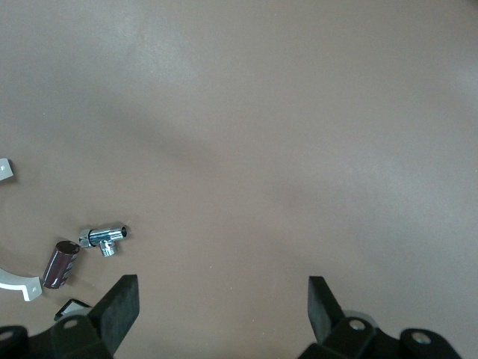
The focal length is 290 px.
Input: Work out how far the dark cylinder at [65, 252] is from the small chrome fitting at [105, 237].
1. 0.04 m
2. 0.06 m
Output: 2. 0.06 m
Input: Quick question, how long is the dark cylinder at [65, 252]?
1. 0.07 m
2. 0.03 m
3. 0.13 m
4. 0.02 m
Output: 1. 0.07 m
Input: Depth to the small chrome fitting, please.
1. 0.18 m
2. 0.38 m
Output: 2. 0.38 m
Input: Edge to edge, how wide is the dark cylinder at [65, 252] (meters)? Roughly is fine.
Output: 0.03 m
